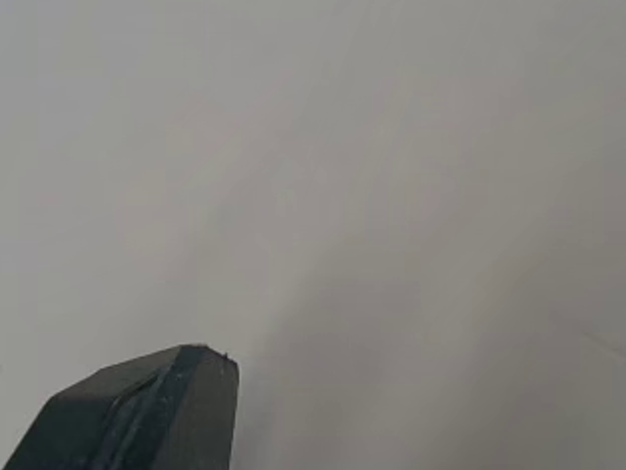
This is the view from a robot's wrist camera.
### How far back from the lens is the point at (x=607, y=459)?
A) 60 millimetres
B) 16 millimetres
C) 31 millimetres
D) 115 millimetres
D) 115 millimetres

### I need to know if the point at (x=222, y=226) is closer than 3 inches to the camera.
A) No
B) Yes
A) No

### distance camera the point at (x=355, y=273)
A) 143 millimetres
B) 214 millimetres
A) 143 millimetres

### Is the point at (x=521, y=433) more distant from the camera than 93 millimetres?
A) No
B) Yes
B) Yes

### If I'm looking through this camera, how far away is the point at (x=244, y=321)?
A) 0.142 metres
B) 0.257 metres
A) 0.142 metres

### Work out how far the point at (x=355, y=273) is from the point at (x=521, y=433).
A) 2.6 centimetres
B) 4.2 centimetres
B) 4.2 centimetres

